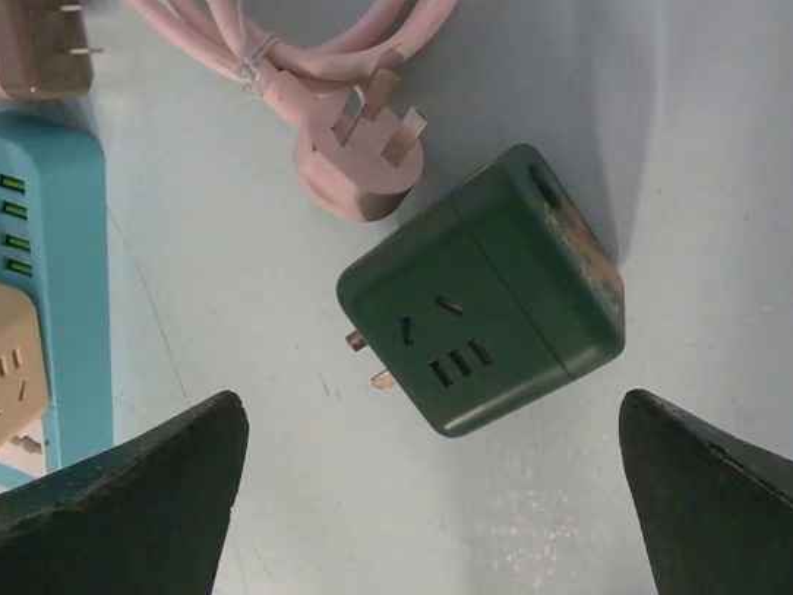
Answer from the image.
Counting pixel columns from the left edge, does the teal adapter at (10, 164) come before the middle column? yes
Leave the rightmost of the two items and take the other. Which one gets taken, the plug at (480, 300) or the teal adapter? the teal adapter
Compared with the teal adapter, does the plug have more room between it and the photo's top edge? yes
